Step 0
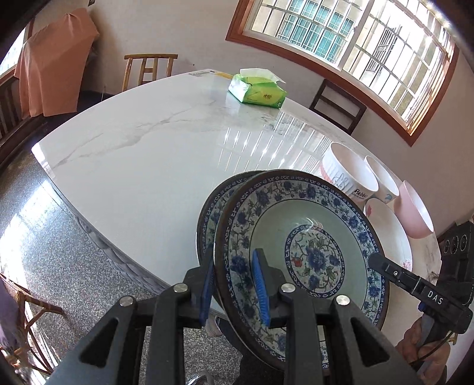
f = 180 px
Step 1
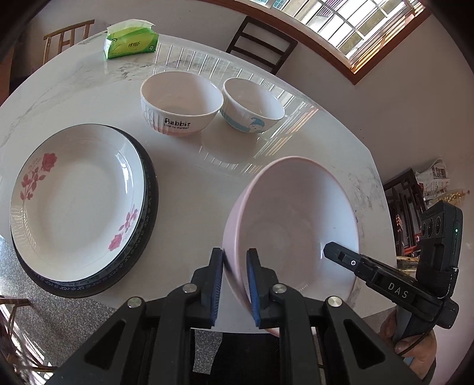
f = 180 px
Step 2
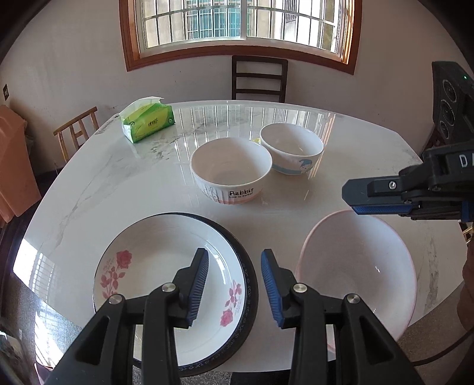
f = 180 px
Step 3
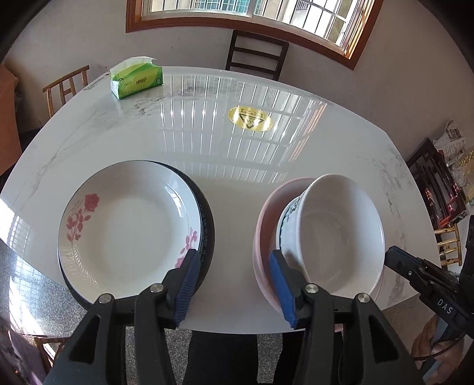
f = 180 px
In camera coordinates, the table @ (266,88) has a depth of 48 cm.
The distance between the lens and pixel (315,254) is 16 cm.
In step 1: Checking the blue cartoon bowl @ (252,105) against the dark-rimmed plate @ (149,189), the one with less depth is the dark-rimmed plate.
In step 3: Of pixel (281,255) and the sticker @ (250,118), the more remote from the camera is the sticker @ (250,118).
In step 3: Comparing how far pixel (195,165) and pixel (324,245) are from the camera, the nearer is pixel (324,245).
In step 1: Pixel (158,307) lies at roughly 7 cm from the camera.
